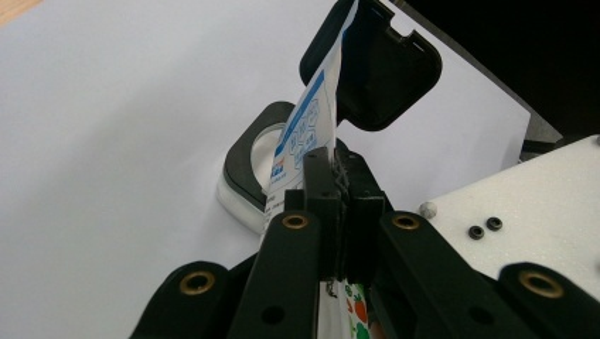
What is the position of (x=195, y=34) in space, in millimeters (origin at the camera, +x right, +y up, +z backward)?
(-103, 135, -306)

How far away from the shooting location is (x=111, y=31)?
278mm

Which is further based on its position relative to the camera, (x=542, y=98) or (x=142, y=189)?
(x=542, y=98)

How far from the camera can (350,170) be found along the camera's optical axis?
0.099 meters

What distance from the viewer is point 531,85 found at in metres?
0.638

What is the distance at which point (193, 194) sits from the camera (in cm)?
25.4

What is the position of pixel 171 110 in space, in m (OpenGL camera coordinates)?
(-0.113, 0.052, -0.272)

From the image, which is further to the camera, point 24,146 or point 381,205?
point 24,146

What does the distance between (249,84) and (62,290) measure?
22.5cm

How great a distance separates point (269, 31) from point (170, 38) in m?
0.104

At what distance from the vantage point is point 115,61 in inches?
10.62

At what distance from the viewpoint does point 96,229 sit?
224 mm

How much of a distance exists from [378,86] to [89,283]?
0.235 meters

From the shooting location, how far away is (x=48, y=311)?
0.654ft

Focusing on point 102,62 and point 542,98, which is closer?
point 102,62

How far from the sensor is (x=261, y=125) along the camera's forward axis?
0.668ft

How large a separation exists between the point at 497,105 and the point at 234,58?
1.193 ft
